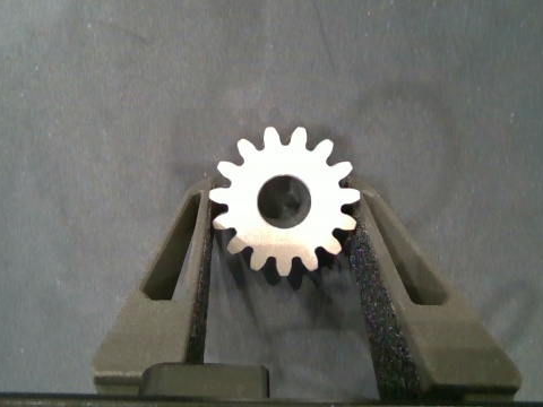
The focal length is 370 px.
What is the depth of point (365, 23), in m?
0.122
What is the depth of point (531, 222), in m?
0.127
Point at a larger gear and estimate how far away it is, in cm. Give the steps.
Position in the image: (284, 242)
Opposite edges: (215, 201), (354, 201)
Span in the image = 354 - 215 = 139 px
Actual span ≈ 4.1 cm
Distance from the camera = focal length · actual span / span in the image = 370 · 4.1 / 139 = 10.9 cm
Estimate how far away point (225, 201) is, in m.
0.108
